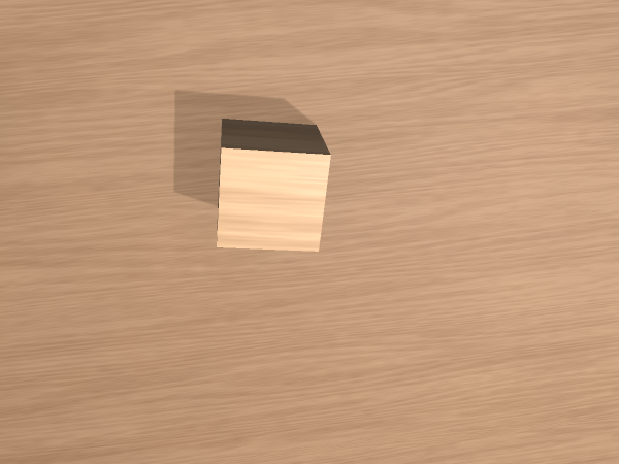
Of the point at (203, 285) and the cube at (271, 186), the more remote from the camera is the point at (203, 285).
The cube at (271, 186) and the point at (406, 283) sit about 5.3 in from each other.
In this image, the depth of the point at (123, 12) is roughly 11.8 in.
The depth of the point at (434, 390) is 16.9 in.
Measured point to point, the point at (123, 12) and the point at (133, 416) are 10.0 in apart.
The picture puts the point at (133, 416) at a depth of 16.0 in.
From the camera's viewpoint, the farther of the point at (332, 6) and the point at (160, 427) is the point at (160, 427).
The direct distance between the point at (332, 6) and the point at (203, 285) works out to 6.9 in.
